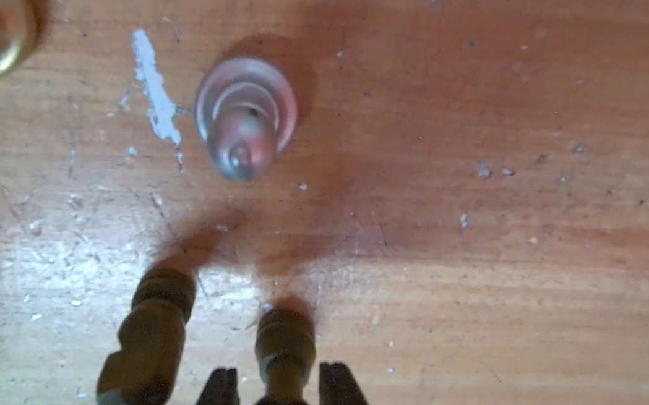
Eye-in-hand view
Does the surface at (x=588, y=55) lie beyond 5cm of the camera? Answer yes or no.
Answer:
yes
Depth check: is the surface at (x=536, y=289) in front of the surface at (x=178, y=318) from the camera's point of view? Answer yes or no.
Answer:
no
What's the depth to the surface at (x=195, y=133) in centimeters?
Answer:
Around 10.6cm.
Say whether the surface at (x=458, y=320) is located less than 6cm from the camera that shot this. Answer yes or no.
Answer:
no
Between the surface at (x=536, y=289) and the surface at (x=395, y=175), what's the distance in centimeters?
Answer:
~5.9cm
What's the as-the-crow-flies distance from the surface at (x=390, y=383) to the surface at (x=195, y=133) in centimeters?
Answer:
Around 9.8cm, point to point.
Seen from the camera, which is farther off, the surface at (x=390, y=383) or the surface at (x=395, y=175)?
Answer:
The surface at (x=390, y=383) is more distant.
